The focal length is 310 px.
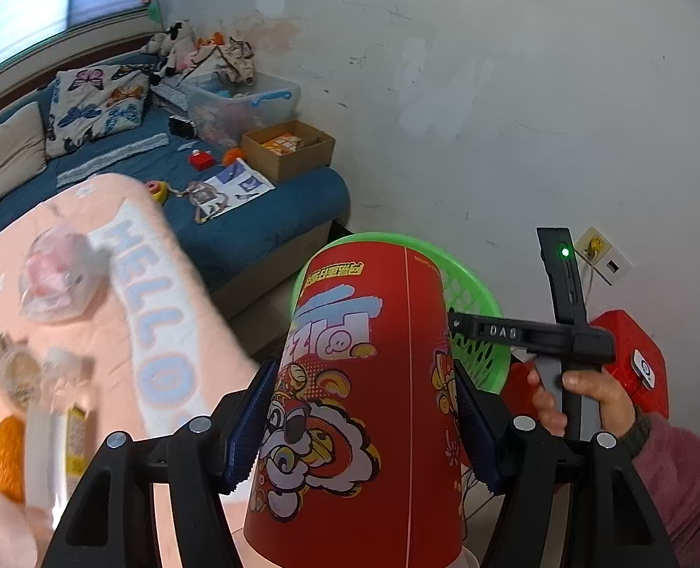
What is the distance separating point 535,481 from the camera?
4.8cm

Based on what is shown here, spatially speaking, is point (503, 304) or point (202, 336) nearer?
point (202, 336)

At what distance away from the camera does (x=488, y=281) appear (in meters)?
0.914

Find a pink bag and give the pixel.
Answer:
(57,282)

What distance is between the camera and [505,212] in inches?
30.01

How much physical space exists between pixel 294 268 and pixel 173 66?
50.52 inches

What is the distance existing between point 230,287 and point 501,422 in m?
0.827

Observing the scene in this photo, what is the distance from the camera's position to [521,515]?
0.132 ft

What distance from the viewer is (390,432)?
67 mm

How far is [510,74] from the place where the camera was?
545 mm

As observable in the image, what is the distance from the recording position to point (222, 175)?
2.942ft

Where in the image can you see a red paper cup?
(360, 396)

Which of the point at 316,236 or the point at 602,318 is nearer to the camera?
the point at 602,318

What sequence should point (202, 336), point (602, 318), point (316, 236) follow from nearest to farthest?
point (202, 336) → point (602, 318) → point (316, 236)

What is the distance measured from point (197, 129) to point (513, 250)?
1.220m

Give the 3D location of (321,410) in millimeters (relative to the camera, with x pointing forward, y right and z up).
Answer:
(72, -7, -32)

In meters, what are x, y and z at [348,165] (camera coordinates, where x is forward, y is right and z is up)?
(1.035, -0.009, 0.421)

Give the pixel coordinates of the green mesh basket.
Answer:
[480,362]

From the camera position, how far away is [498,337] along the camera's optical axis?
0.682 feet

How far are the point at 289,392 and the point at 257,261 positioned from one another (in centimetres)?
80.2
